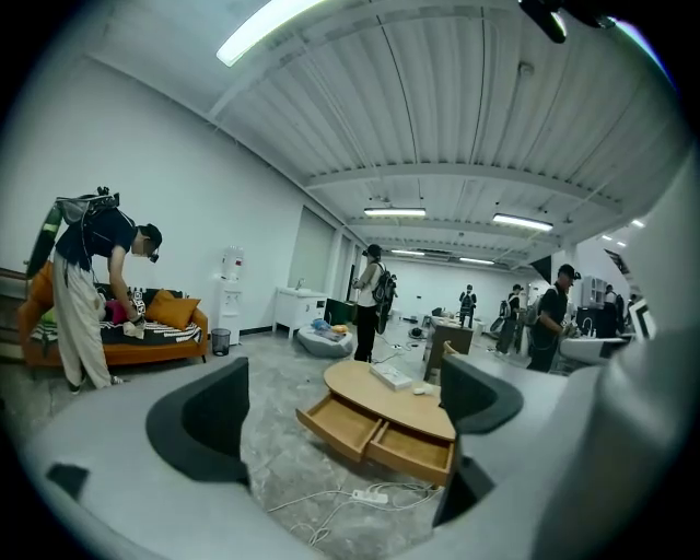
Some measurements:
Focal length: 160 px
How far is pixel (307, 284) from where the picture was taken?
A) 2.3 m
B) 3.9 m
B) 3.9 m
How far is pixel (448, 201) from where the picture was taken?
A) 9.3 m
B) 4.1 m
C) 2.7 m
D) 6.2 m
C) 2.7 m
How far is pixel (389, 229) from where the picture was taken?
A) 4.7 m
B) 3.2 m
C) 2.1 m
A) 4.7 m
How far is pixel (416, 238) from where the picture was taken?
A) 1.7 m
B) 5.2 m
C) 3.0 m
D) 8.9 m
B) 5.2 m
